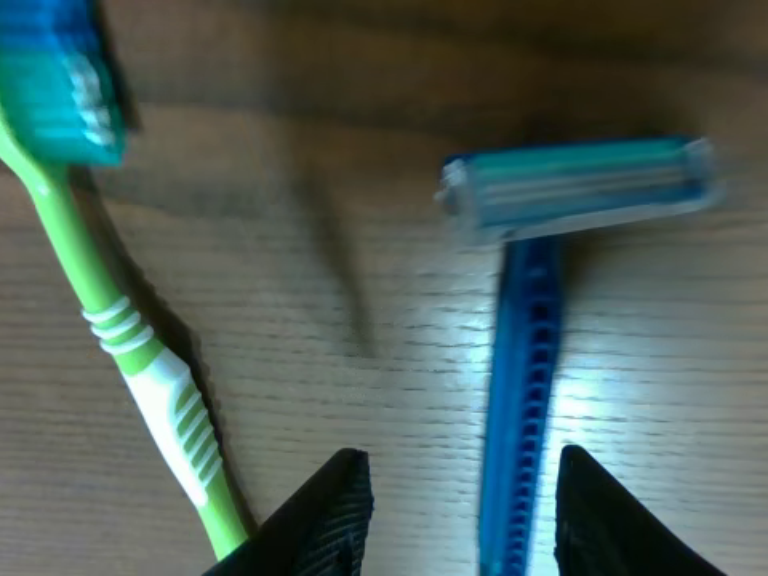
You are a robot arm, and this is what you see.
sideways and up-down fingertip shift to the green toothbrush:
Left 5.9 centimeters and up 7.2 centimeters
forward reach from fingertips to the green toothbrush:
1.0 centimeters
